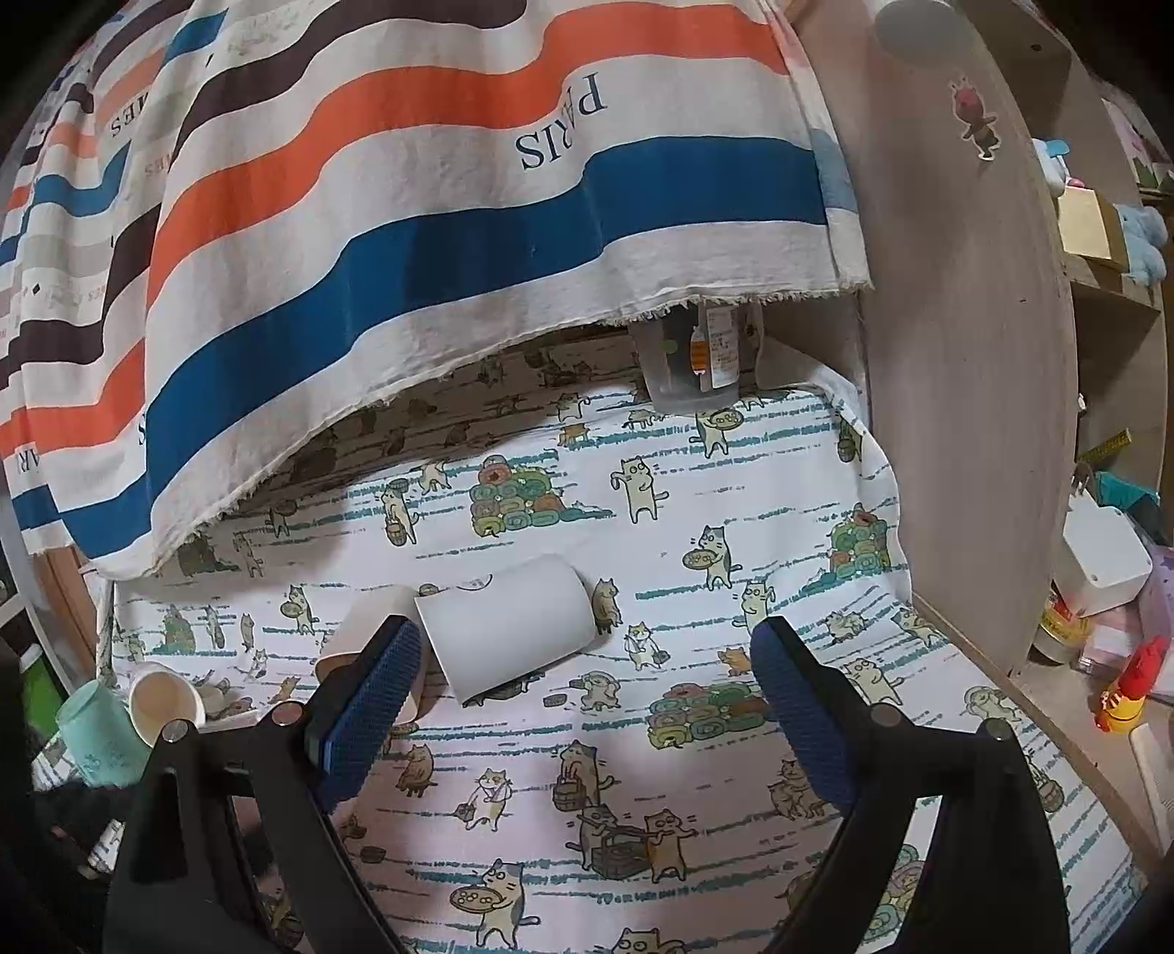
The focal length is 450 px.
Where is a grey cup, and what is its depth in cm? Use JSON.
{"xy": [512, 631], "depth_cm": 28.2}
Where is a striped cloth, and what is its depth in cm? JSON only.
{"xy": [441, 221], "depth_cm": 25.4}
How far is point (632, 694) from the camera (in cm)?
28.6
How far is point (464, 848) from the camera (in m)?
0.175
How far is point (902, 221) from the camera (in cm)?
20.7
